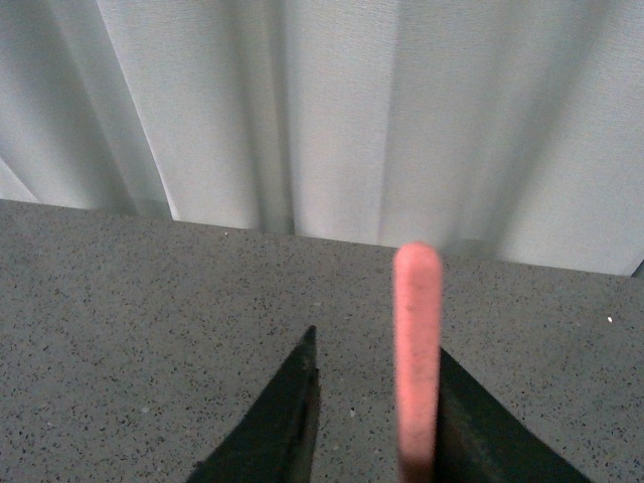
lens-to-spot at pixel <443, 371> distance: 0.077 m
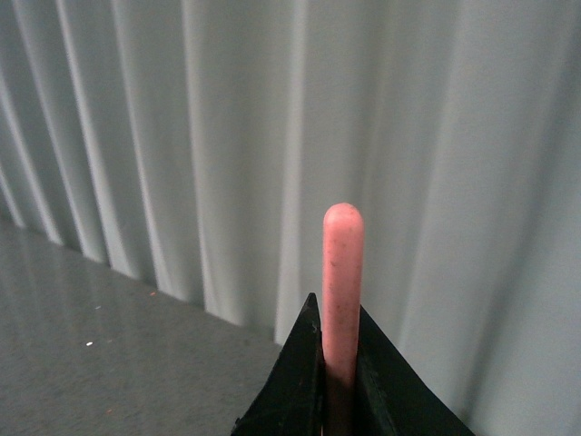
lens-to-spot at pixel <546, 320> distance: 0.397 m
